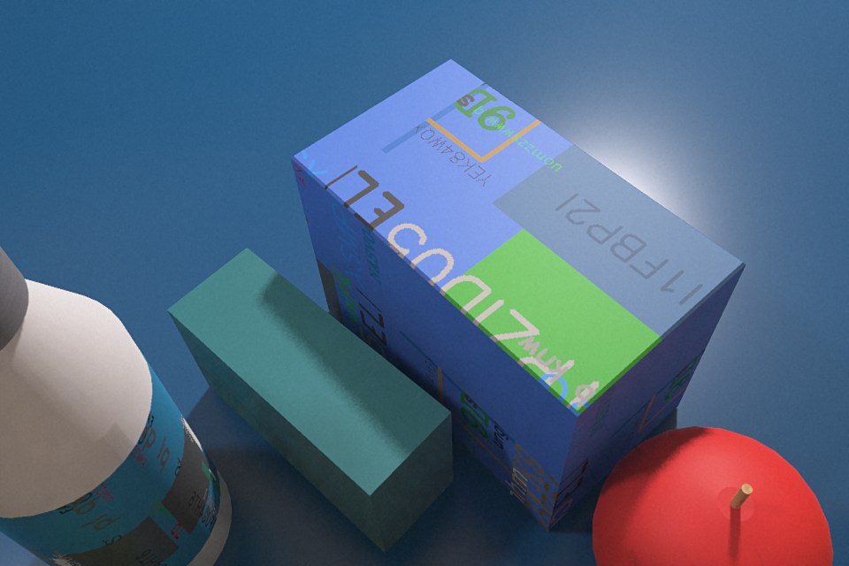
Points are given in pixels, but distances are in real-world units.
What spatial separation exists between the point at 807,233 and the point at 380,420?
0.199 m

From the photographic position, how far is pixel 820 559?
0.198 meters

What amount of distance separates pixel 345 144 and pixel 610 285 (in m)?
0.090

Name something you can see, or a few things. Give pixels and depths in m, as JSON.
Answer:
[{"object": "box", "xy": [511, 280], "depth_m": 0.208}]

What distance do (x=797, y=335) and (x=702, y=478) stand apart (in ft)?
0.372

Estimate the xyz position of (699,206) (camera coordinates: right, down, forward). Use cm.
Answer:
(11.3, -3.1, 32.8)

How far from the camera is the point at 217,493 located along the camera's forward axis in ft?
0.808

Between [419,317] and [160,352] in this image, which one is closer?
[419,317]

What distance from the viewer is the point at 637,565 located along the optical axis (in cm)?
20.3

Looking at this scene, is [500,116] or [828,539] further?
[500,116]

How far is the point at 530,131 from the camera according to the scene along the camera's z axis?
0.239 metres

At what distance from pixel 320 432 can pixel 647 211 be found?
0.109 meters

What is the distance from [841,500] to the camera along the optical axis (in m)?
0.255

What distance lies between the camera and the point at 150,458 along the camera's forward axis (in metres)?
0.196

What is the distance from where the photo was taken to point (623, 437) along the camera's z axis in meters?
0.241

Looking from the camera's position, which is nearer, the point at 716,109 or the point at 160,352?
the point at 160,352

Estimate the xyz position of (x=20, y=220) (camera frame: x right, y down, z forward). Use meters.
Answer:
(-0.171, -0.026, 0.339)

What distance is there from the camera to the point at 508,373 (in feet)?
0.667
